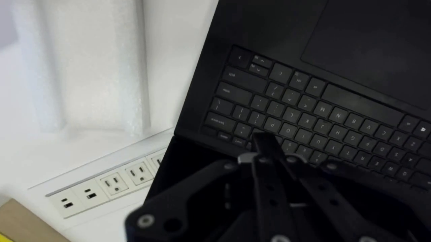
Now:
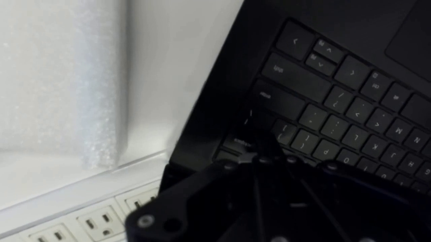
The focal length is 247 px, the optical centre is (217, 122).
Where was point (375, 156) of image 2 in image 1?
[309, 127]
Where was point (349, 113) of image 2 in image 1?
[283, 99]
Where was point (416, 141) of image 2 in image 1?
[338, 116]
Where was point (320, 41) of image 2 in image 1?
[256, 56]
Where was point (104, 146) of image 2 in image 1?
[136, 123]
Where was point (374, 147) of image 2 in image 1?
[307, 121]
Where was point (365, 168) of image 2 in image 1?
[303, 136]
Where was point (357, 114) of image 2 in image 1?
[289, 99]
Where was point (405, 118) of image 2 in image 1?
[326, 101]
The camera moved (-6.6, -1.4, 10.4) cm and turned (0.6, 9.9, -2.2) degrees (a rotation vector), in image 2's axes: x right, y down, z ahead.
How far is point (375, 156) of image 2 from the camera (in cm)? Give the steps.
Match in image 1: (309, 127)
Lens distortion: small
Without the rotation = (309, 127) rotated by (-0.6, -9.9, 2.2) degrees = (263, 132)
Disparity in x = 263 - 375 = -112 px
Pixels from centre = 263 - 217 = 46 px
Depth = (focal length * move right - pixels from centre * move ahead) / disparity = (247 * (-6.6) - 46 * 10.4) / (-112) = (-1630.2 - 478.4) / (-112) = -2108.6 / (-112) = 18.8 cm
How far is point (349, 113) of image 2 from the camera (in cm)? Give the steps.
Match in image 1: (283, 99)
Lens distortion: small
Without the rotation = (283, 99) rotated by (-0.6, -9.9, 2.2) degrees = (240, 104)
Disparity in x = 240 - 349 = -109 px
Pixels from centre = 240 - 217 = 23 px
Depth = (focal length * move right - pixels from centre * move ahead) / disparity = (247 * (-6.6) - 23 * 10.4) / (-109) = (-1630.2 - 239.2) / (-109) = -1869.4 / (-109) = 17.2 cm
